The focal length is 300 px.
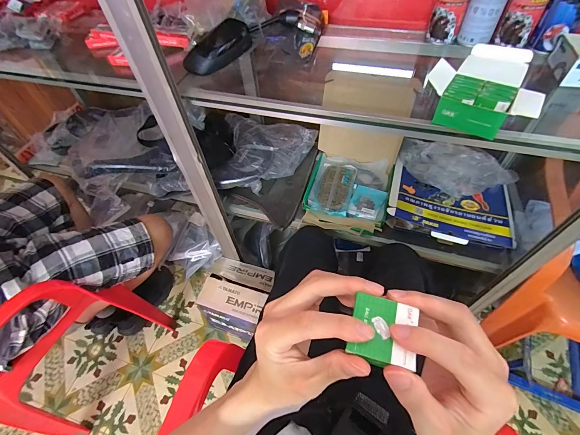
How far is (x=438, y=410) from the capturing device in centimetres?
19.9

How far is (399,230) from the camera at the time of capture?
782 mm

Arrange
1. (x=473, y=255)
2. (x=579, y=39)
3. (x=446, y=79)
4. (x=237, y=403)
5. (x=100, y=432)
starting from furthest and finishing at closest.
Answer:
1. (x=100, y=432)
2. (x=473, y=255)
3. (x=579, y=39)
4. (x=446, y=79)
5. (x=237, y=403)

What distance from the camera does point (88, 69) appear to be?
103.9cm

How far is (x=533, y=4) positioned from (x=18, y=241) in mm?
1222

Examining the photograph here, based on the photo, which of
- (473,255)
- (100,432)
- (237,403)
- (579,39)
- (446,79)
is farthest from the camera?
(100,432)

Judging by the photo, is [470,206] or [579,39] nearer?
[579,39]

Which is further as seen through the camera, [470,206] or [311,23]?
[470,206]

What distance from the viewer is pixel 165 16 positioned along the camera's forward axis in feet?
2.445

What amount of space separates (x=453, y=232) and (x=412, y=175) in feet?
0.642

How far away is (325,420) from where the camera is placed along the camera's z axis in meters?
0.396

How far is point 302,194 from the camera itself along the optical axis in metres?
0.868

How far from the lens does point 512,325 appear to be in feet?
2.433

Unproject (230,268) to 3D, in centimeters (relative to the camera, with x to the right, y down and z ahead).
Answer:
(-20.6, 17.8, 102.6)

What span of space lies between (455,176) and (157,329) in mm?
1116

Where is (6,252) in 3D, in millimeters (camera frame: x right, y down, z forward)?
(-636, 78, 666)

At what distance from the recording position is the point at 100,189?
92.9 cm

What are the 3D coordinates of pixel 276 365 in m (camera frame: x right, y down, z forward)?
(-0.011, 0.117, 0.234)

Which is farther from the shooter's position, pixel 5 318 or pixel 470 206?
pixel 470 206

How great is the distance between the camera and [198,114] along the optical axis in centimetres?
101.1

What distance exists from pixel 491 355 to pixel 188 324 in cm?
108.1

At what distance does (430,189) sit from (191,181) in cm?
62.7

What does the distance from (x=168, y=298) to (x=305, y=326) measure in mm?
1109
